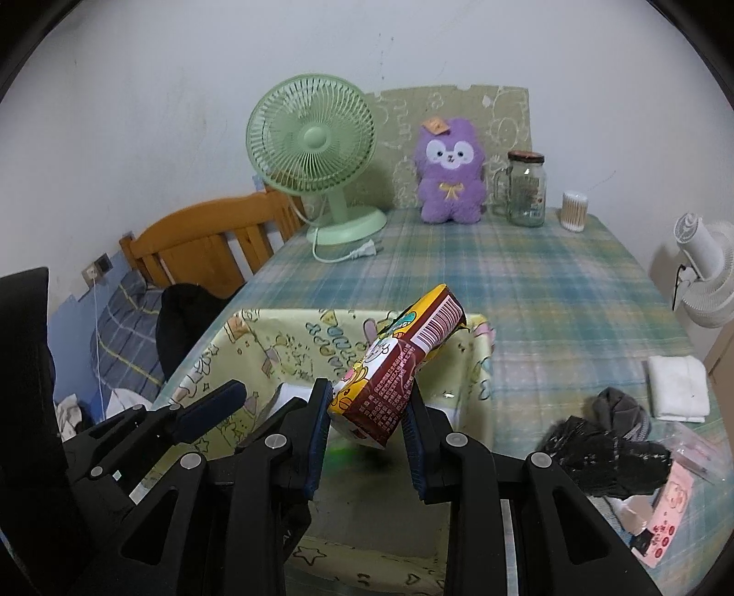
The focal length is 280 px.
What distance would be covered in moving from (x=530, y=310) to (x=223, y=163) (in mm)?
802

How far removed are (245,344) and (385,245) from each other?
335 millimetres

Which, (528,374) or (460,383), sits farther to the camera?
(528,374)

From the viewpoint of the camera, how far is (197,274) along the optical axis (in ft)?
3.004

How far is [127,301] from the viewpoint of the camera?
854 millimetres

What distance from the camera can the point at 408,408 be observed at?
0.323 ft

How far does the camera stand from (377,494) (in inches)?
6.94

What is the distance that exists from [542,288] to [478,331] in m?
0.238

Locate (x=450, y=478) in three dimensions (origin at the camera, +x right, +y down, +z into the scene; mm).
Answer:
(24, 45, 67)

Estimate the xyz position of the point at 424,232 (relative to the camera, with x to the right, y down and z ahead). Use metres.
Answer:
(0.112, -0.156, 0.506)

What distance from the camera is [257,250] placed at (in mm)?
780

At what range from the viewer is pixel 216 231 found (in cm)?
76.4

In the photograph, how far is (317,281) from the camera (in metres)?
0.439

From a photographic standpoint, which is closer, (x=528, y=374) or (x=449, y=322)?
(x=449, y=322)

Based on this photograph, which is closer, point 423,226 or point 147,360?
point 423,226

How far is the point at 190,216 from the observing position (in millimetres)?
744

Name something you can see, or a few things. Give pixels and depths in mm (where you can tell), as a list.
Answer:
- pink packet (661, 518)
- cartoon snack pack (395, 374): 101 mm
- purple plush toy (450, 172): 461 mm
- glass jar (528, 188)
- green fan (317, 142): 377 mm
- folded white cloth (677, 388)

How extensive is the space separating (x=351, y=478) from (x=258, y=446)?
144 mm
